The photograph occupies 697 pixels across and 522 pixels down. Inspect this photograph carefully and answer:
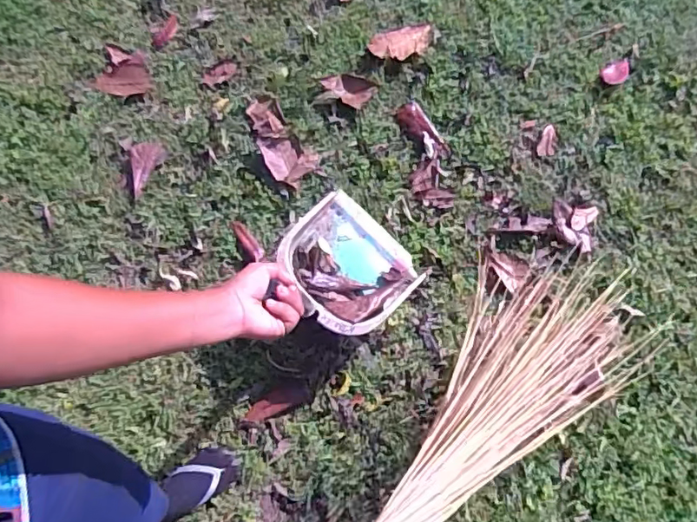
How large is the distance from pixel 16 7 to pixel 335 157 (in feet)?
3.290

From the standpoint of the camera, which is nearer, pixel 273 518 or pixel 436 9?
pixel 273 518

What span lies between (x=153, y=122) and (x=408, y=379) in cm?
92.5

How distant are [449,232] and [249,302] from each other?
881mm

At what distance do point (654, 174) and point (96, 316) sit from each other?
4.603ft

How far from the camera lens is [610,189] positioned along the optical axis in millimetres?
1377

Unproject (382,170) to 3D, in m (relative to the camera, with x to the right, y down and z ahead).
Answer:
(0.086, -0.229, 1.379)

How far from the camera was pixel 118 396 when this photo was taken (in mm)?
1214

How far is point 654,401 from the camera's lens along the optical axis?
120.0cm

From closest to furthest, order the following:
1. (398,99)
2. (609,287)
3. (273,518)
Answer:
(273,518)
(609,287)
(398,99)

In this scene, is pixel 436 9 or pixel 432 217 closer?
pixel 432 217

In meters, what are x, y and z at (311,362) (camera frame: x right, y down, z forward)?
(-0.084, 0.230, 1.223)

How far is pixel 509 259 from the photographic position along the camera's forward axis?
1315 mm

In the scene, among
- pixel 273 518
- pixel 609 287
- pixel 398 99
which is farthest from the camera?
pixel 398 99

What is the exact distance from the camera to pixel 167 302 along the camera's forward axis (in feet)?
1.587

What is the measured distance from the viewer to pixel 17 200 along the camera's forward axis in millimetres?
1344

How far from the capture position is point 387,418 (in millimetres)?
1181

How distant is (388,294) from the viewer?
112.7cm

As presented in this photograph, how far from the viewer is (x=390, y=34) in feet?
4.908

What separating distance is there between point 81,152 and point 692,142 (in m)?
1.581

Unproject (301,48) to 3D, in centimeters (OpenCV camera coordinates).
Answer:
(-12.8, -58.1, 149.4)

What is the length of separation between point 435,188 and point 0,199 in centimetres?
107.1

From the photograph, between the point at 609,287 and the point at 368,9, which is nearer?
the point at 609,287
